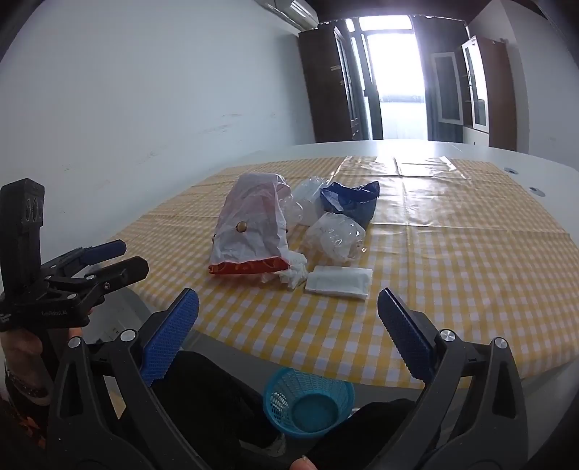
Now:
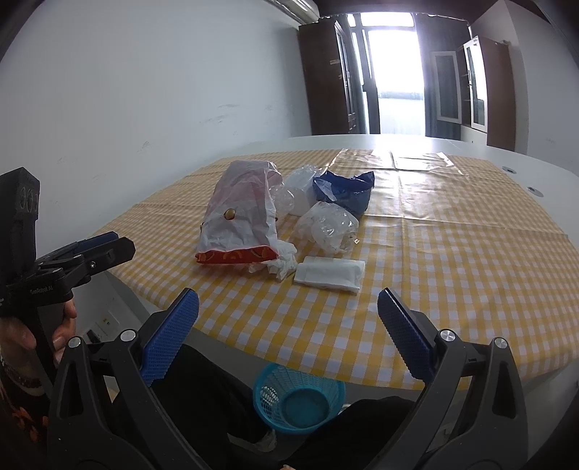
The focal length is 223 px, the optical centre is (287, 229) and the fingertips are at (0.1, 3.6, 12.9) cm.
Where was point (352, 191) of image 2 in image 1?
[358, 201]
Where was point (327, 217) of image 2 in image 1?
[335, 228]
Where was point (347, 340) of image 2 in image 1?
[357, 343]
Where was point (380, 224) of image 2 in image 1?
[385, 232]
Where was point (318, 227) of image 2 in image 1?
[327, 238]
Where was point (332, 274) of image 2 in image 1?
[341, 282]
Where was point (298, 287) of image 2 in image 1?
[309, 295]
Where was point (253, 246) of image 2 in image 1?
[265, 257]
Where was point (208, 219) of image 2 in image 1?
[220, 232]
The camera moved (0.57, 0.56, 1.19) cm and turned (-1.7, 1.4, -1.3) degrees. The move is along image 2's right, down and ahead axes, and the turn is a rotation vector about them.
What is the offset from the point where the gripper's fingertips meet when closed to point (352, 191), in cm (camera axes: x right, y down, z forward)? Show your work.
Same point in image 1: (358, 201)
Lens distortion: small
Corrected for the turn = (358, 201) rotated by (1.7, -1.4, 1.3) degrees = (353, 196)
Parallax in y = 196 − 191 = 5 px, too small to triangulate
Depth by eye ≈ 30.5 cm
Right of the camera ≈ 9.2 cm
Down from the camera ≈ -5.4 cm
Offset = (right, down, depth) − fingertips = (9.2, -5.4, 30.5) − (0.1, 3.6, 12.9) = (9.1, -9.0, 17.6) cm
Between the fingers? no
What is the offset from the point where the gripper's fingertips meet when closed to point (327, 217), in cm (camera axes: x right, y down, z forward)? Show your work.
Same point in image 1: (335, 228)
Lens distortion: small
Corrected for the turn = (335, 228) rotated by (1.7, -1.4, 1.3) degrees = (329, 222)
Parallax in y = 222 − 217 = 5 px, too small to triangulate
Depth by eye ≈ 27.0 cm
Right of the camera = (x − centre x) × depth / focal length = (327 − 287) × 27.0 / 223 = 4.8 cm
Down from the camera = (y − centre y) × depth / focal length = (217 − 229) × 27.0 / 223 = -1.5 cm
Offset = (right, down, depth) − fingertips = (4.8, -1.5, 27.0) − (0.1, 3.6, 12.9) = (4.7, -5.1, 14.1) cm
Between the fingers? no
